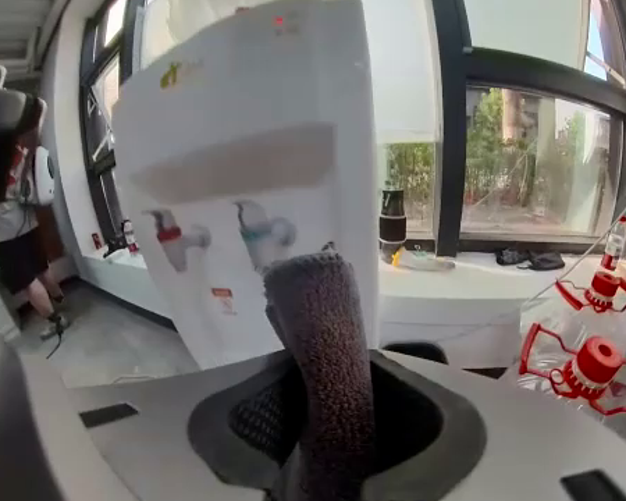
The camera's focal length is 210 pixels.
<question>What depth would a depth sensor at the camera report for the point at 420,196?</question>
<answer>About 72.7 cm.</answer>
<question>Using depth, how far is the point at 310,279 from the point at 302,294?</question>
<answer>0.7 cm</answer>
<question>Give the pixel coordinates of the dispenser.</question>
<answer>256,121</answer>
